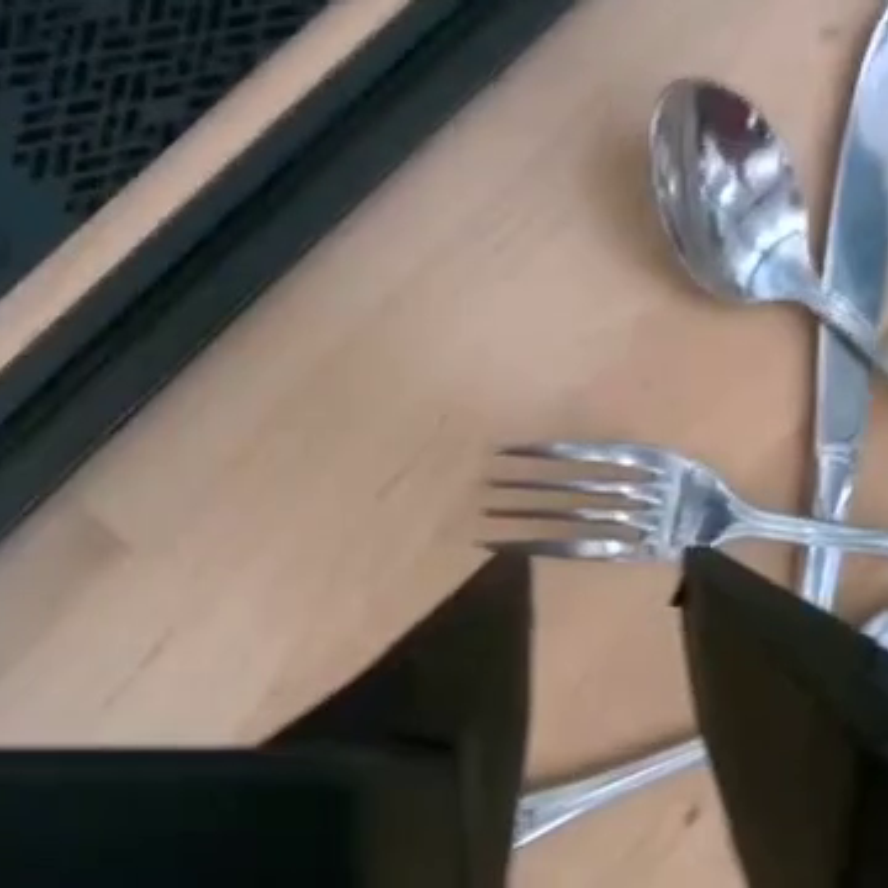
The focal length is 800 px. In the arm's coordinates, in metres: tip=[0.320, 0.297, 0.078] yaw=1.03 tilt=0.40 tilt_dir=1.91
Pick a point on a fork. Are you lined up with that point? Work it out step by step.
Fork: at (696, 509)
Spot straight below the gripper: (497, 518)
Error right in the picture ≈ 0.050 m
Error up in the picture ≈ 0.000 m
Picture right, in the arm's axes = (cos(yaw), sin(yaw)) = (cos(1.03), sin(1.03)) = (0.515, 0.857)
Picture up, in the arm's axes = (-sin(yaw), cos(yaw)) = (-0.857, 0.515)
Move = error right · picture right + error up · picture up = 0.050 · (0.515, 0.857) + 0.000 · (-0.857, 0.515) = (0.026, 0.043) m
Goal = tip + move = (0.320, 0.297) + (0.026, 0.043) = (0.346, 0.340) m
Length of the move = √(0.026² + 0.043²) = 0.050 m
Lined up (within 0.02 m)? 0.050 ≥ 0.02, so no
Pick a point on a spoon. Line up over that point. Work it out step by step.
Spoon: at (731, 173)
Spot straight below the gripper: (497, 518)
Error right in the picture ≈ 0.051 m
Error up in the picture ≈ 0.078 m
Picture right, in the arm's axes = (cos(yaw), sin(yaw)) = (cos(1.03), sin(1.03)) = (0.515, 0.857)
Picture up, in the arm's axes = (-sin(yaw), cos(yaw)) = (-0.857, 0.515)
Move = error right · picture right + error up · picture up = 0.051 · (0.515, 0.857) + 0.078 · (-0.857, 0.515) = (-0.041, 0.084) m
Goal = tip + move = (0.320, 0.297) + (-0.041, 0.084) = (0.279, 0.381) m
Length of the move = √((-0.041)² + 0.084²) = 0.093 m
Lined up to begin with (within 0.02 m)? 0.093 ≥ 0.02, so no
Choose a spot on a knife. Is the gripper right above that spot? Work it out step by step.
Knife: at (854, 247)
Spot straight below the gripper: (497, 518)
Error right in the picture ≈ 0.091 m
Error up in the picture ≈ 0.065 m
Picture right, in the arm's axes = (cos(yaw), sin(yaw)) = (cos(1.03), sin(1.03)) = (0.515, 0.857)
Picture up, in the arm's axes = (-sin(yaw), cos(yaw)) = (-0.857, 0.515)
Move = error right · picture right + error up · picture up = 0.091 · (0.515, 0.857) + 0.065 · (-0.857, 0.515) = (-0.009, 0.111) m
Goal = tip + move = (0.320, 0.297) + (-0.009, 0.111) = (0.311, 0.408) m
Length of the move = √((-0.009)² + 0.111²) = 0.111 m
Lined up (within 0.02 m)? 0.111 ≥ 0.02, so no
